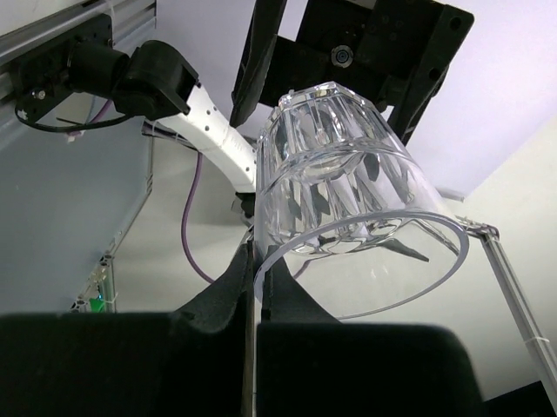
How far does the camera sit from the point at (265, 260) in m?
0.111 m.

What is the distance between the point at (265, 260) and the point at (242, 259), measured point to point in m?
0.015 m.

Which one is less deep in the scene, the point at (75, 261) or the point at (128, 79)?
The point at (128, 79).

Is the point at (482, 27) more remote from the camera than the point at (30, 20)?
Yes.

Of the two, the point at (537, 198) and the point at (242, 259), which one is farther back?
The point at (537, 198).

